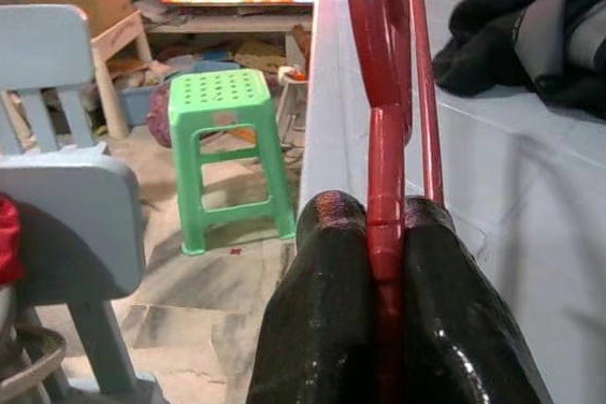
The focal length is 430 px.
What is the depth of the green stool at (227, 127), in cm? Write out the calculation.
Actual span ~ 40.3 cm
Edges: (221, 72), (237, 219)
Apparent span = sqrt((237 - 221)**2 + (219 - 72)**2) = 148 px
Distance = focal length * actual span / apparent span = 430 * 40.3 / 148 = 117.1 cm
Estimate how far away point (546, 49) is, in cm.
33.6
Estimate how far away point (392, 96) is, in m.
0.08
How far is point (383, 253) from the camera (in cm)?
7.0
